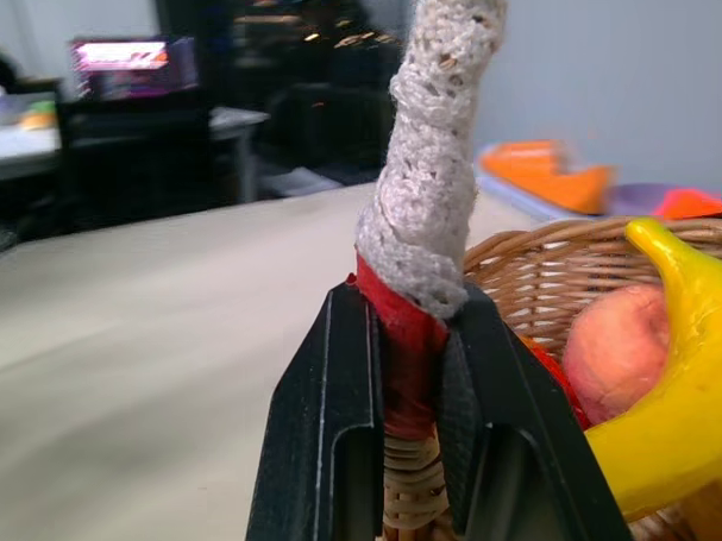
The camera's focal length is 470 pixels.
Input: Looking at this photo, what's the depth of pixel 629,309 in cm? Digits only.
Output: 19.1
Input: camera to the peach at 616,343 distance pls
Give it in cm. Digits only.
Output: 18.4
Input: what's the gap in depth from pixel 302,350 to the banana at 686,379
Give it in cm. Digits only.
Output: 7.0
